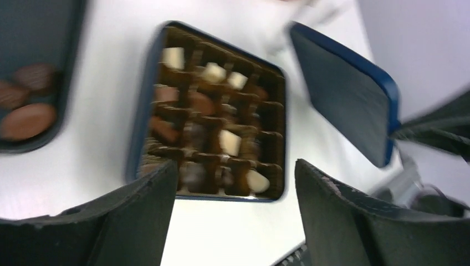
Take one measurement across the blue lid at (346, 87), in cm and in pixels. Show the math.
Physical size ≈ 17.7 cm
Edge pixels: (289, 32), (393, 131)
Apparent size = √((393 - 289)² + (131 - 32)²) = 144 px
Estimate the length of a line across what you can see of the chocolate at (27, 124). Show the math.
Physical size ≈ 2.6 cm
Edge pixels: (22, 107), (32, 136)
Apparent size = √((32 - 22)² + (136 - 107)²) = 31 px
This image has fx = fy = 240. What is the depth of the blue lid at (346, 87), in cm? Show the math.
Depth = focal length · physical size / apparent size = 240 · 17.7 / 144 = 29.5 cm
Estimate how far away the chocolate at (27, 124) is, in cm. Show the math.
Depth = focal length · physical size / apparent size = 240 · 2.6 / 31 = 20.1 cm
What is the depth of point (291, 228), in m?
0.371
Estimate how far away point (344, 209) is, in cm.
8.0
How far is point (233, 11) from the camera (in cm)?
37.6
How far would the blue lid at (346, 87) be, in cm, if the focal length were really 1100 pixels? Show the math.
Depth = focal length · physical size / apparent size = 1100 · 17.7 / 144 = 135.2 cm
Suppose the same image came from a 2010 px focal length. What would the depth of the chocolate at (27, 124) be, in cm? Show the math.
Depth = focal length · physical size / apparent size = 2010 · 2.6 / 31 = 168.6 cm
